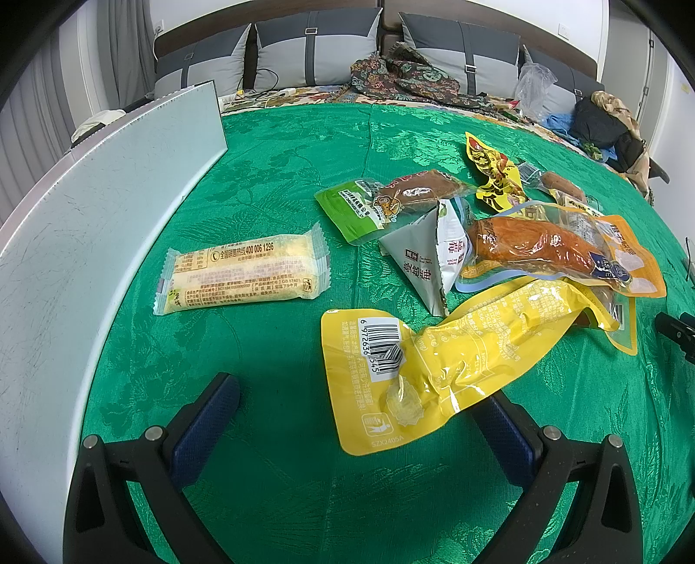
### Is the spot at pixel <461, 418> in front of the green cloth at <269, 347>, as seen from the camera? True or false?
true

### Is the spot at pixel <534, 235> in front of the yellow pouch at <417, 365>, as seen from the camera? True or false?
false

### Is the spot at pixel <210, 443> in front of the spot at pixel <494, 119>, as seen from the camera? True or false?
true

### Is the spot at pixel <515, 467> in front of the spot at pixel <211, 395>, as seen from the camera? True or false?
true

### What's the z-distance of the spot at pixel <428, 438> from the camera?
Roughly 9.6 centimeters from the viewpoint.

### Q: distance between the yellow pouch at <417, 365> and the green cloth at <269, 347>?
Close to 6.9 centimeters.

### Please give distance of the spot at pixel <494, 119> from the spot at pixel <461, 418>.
I'd say 93.4 centimeters.

